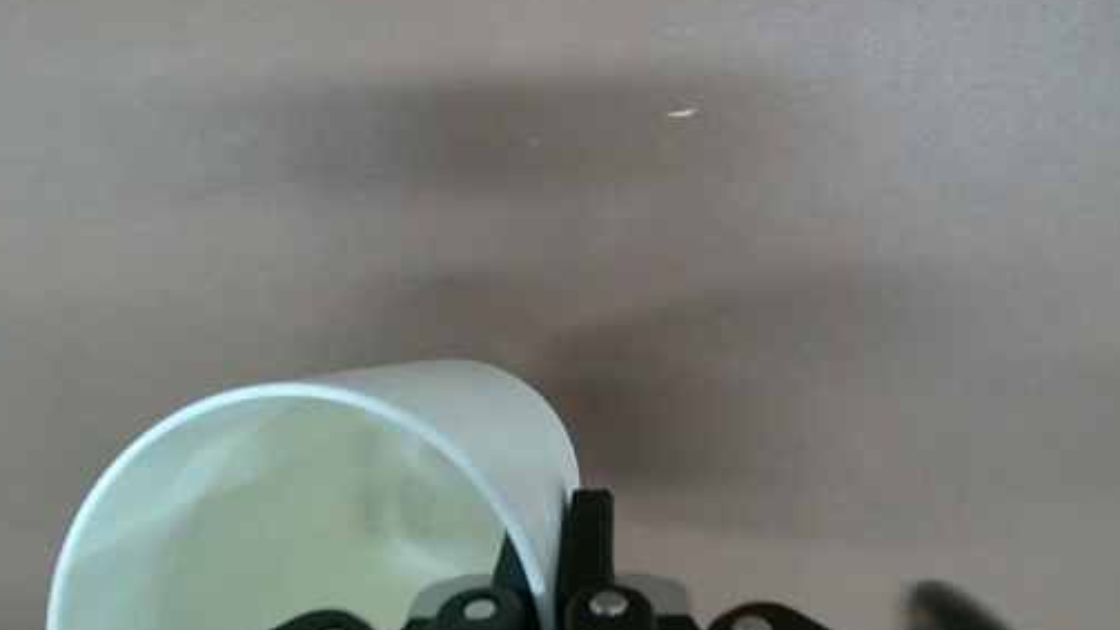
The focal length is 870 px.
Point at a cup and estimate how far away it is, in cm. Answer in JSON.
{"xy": [281, 501], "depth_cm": 17.1}
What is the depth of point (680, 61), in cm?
21.9
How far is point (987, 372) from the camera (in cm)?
21.7
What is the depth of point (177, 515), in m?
0.145
